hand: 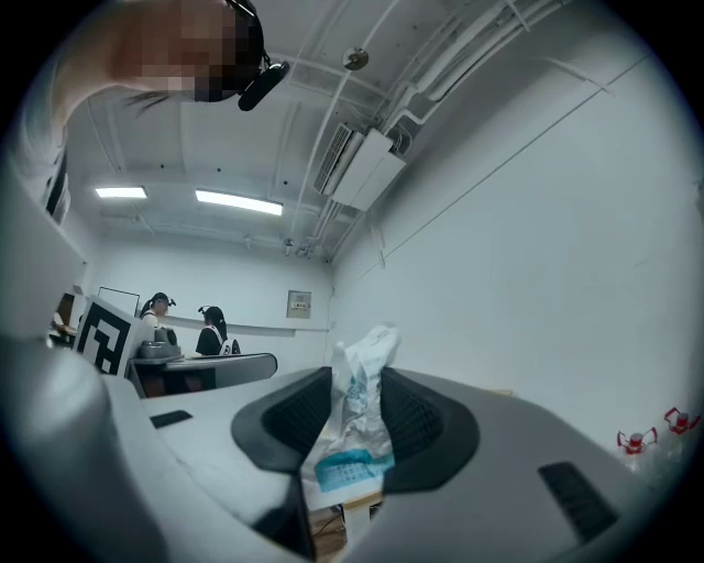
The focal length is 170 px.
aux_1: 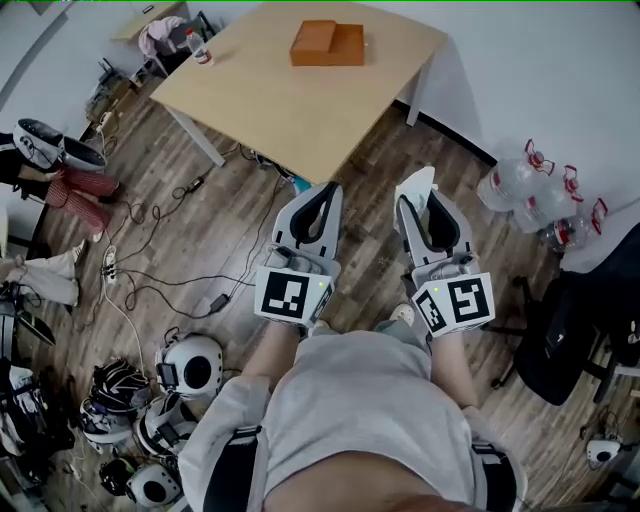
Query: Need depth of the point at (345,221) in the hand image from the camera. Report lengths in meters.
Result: approximately 2.83 m
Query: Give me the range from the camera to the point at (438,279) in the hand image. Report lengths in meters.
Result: approximately 1.31 m
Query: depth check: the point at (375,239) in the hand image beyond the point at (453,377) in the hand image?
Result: yes
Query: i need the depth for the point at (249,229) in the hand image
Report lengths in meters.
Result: approximately 2.78 m
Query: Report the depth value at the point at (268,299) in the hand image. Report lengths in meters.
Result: approximately 2.97 m
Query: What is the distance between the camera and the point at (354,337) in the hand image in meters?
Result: approximately 2.48 m
